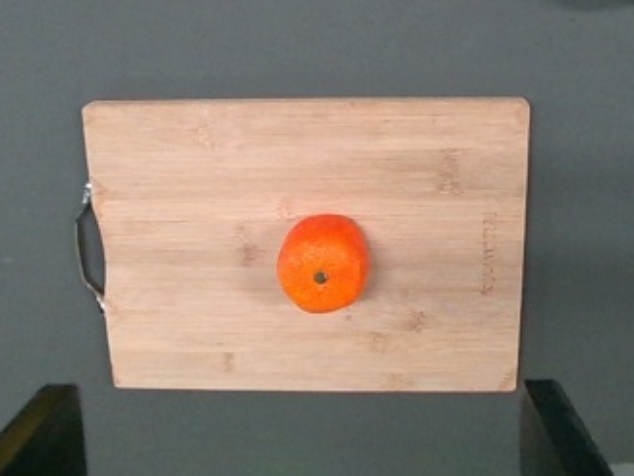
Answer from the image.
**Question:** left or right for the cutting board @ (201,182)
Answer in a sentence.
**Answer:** From the hand's current position, the cutting board @ (201,182) is to the left.

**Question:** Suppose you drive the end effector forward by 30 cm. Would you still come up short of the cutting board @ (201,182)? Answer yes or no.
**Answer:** yes

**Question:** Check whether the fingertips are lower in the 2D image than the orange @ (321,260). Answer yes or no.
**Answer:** Yes.

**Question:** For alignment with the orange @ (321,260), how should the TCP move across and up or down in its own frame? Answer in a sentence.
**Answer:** It's 1.1 cm to the left and 4.7 cm down in the gripper's frame.

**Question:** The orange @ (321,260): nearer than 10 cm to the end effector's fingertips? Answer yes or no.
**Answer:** no

